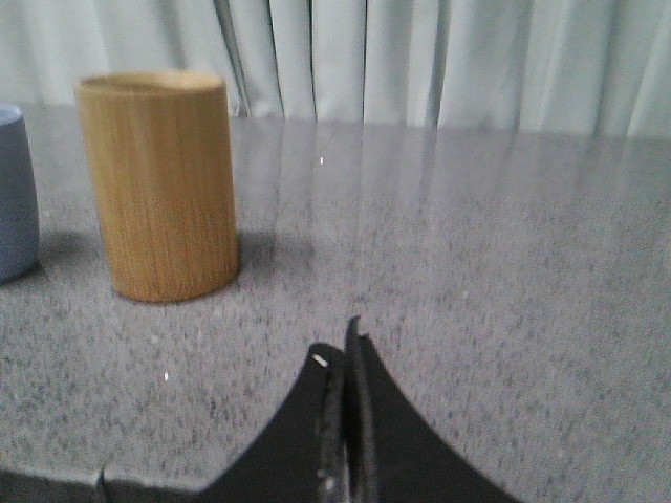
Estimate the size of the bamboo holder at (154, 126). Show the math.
True size: about 14.3 cm
Opposite edges: (148, 72), (171, 300)
Apparent size = sqrt((171 - 148)^2 + (300 - 72)^2) = 229 px
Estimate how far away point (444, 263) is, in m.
0.365
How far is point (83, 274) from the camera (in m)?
0.343
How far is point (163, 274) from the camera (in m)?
0.301
